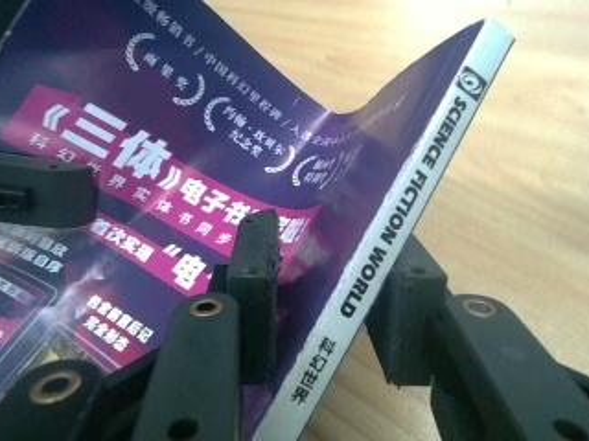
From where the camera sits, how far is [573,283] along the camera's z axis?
0.15 metres

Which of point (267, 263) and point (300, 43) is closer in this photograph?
point (267, 263)

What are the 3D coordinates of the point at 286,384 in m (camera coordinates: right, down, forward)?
(-0.002, 0.031, 0.076)

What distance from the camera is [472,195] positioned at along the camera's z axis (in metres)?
0.18

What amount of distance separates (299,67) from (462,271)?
0.612ft

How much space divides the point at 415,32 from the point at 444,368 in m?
0.27

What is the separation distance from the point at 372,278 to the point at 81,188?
0.12 m

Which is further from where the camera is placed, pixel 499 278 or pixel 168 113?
pixel 168 113

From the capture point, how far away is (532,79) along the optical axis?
0.22 m

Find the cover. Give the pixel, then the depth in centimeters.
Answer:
[172,138], 18.0 centimeters

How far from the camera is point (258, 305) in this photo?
0.07 m

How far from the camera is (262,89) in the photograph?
0.19m

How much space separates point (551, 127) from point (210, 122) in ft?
0.54

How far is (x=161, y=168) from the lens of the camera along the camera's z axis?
0.589 feet

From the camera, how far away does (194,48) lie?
17.6 cm

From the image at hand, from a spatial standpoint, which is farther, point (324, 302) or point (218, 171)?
point (218, 171)

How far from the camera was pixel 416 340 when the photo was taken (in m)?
0.07

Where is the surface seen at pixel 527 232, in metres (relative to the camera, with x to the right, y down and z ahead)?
(0.095, 0.005, 0.164)
